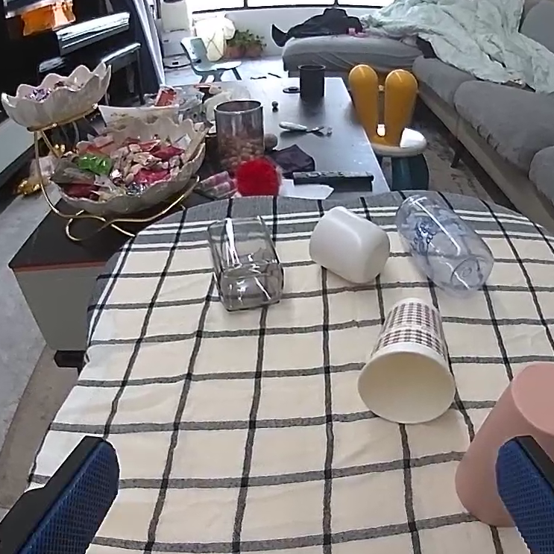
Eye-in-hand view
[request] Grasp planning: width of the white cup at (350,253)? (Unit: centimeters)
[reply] 8.2 cm
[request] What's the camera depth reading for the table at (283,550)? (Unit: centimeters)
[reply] 27.8 cm
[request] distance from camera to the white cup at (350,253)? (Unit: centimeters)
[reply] 46.1 cm
